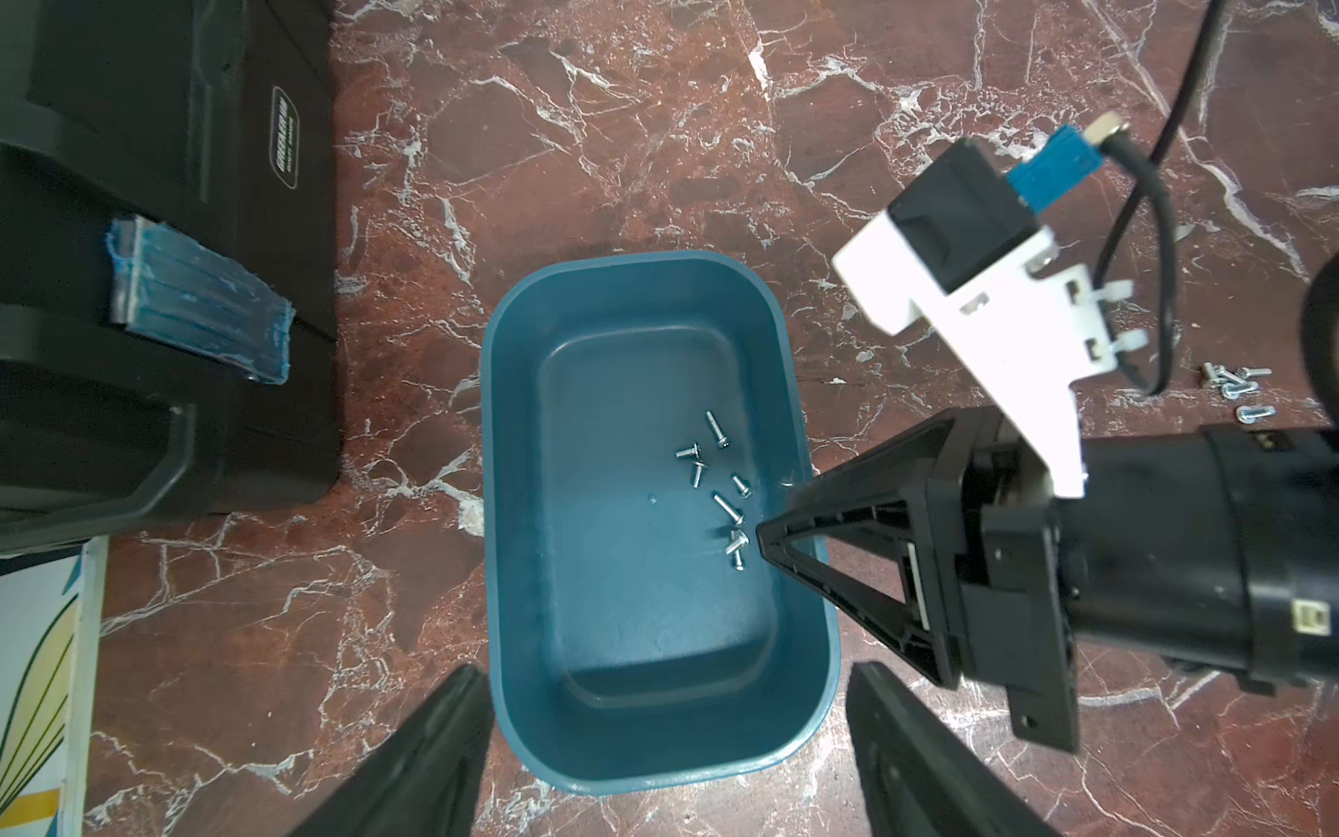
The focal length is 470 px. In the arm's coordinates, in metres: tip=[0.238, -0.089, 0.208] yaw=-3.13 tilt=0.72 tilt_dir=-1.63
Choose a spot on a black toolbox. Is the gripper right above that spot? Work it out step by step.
Black toolbox: at (164, 102)
Where the gripper would land: (647, 591)
Gap right in the image: about -0.219 m
Gap up in the image: about 0.205 m
Image right, in the arm's axes = (cos(yaw), sin(yaw)) = (cos(-3.13), sin(-3.13)) = (-1.000, -0.012)
Image up, in the arm's axes = (-sin(yaw), cos(yaw)) = (0.012, -1.000)
Move = gap right * image right + gap up * image up = -0.219 * (-1.000, -0.012) + 0.205 * (0.012, -1.000) = (0.221, -0.202) m
Goal = tip + move = (0.238, -0.089) + (0.221, -0.202) = (0.459, -0.291) m
Distance to move = sqrt(0.221^2 + (-0.202)^2) = 0.299 m
Lined up (within 0.02 m)? 0.299 >= 0.02, so no
